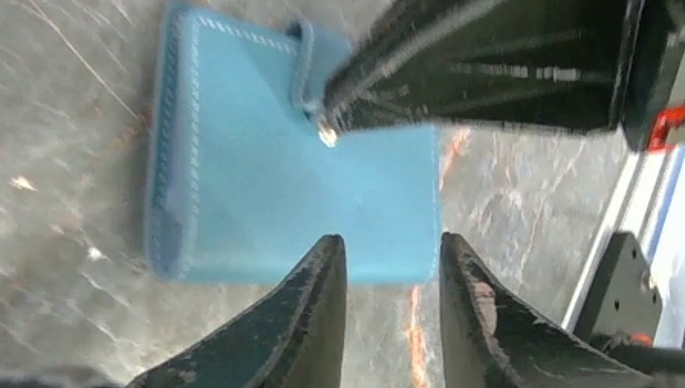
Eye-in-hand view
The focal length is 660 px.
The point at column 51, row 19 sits 16.7 centimeters from the camera.
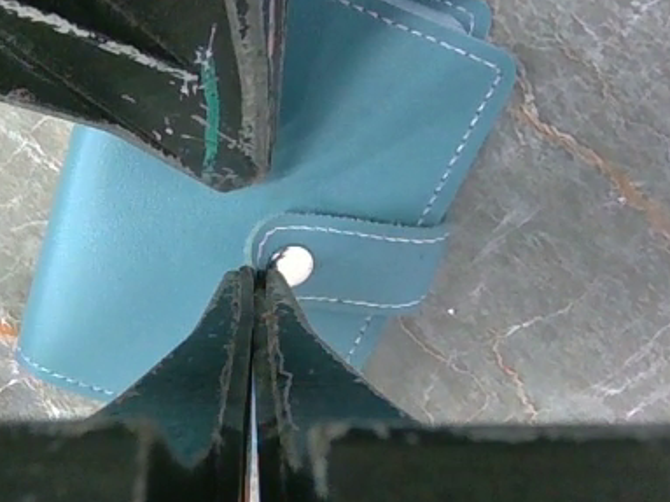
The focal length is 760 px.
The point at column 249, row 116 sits 11.6 centimeters from the camera.
